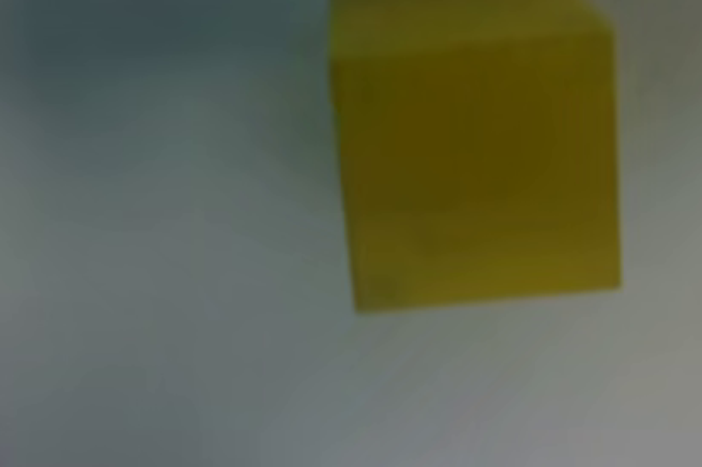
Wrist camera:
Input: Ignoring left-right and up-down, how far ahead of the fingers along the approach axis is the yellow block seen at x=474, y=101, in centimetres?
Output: 3.2
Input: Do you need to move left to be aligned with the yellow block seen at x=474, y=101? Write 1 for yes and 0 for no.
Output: 0
